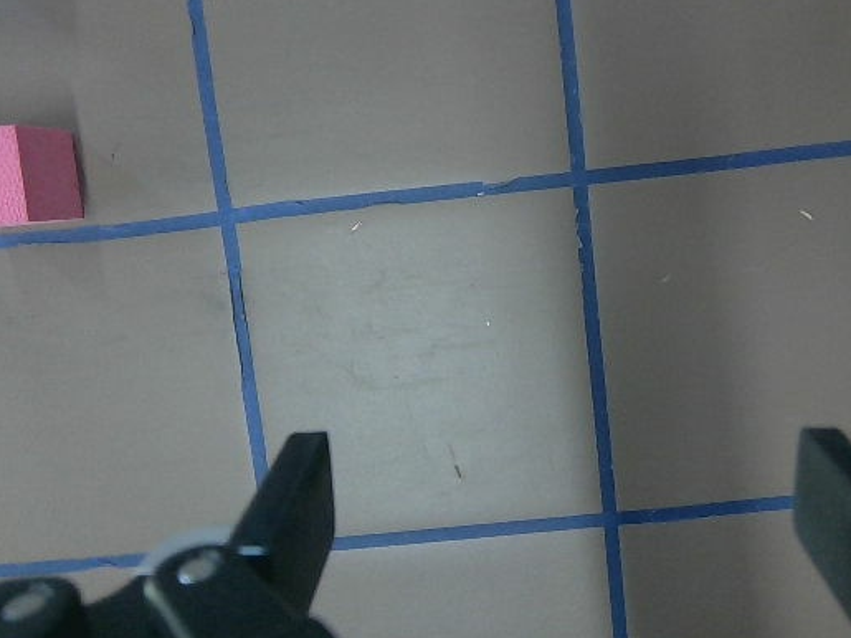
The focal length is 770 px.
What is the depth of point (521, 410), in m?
0.533
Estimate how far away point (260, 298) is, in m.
0.530
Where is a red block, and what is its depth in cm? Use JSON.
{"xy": [22, 176], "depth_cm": 46.7}
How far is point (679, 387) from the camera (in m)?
0.528
